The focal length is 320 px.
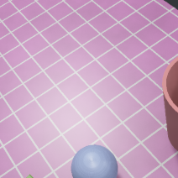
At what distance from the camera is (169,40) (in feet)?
1.275

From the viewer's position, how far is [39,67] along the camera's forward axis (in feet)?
1.285

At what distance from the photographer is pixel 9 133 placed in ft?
1.128

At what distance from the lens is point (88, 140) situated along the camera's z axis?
0.328 metres

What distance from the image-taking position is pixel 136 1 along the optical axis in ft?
1.421

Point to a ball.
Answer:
(94, 168)
